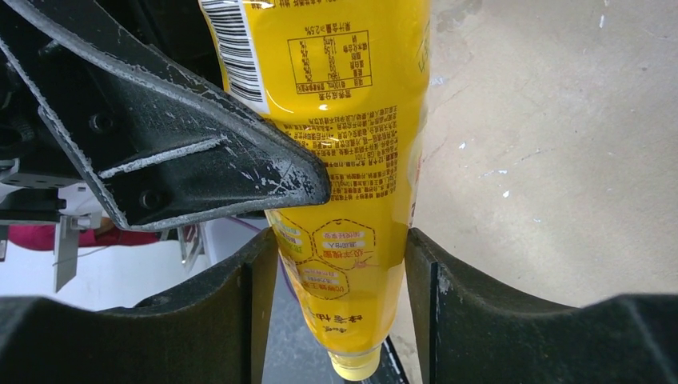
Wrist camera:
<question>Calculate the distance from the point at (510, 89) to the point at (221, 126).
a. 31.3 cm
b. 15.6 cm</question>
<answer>a. 31.3 cm</answer>
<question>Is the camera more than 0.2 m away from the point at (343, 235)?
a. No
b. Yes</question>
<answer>a. No</answer>
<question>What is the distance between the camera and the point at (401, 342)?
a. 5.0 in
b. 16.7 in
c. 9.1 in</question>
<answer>b. 16.7 in</answer>
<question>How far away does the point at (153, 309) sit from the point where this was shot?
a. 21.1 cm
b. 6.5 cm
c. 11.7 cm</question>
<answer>b. 6.5 cm</answer>
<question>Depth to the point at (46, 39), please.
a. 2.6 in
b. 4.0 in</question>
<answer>b. 4.0 in</answer>
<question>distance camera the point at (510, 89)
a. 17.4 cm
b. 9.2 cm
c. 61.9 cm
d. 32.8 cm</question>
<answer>d. 32.8 cm</answer>
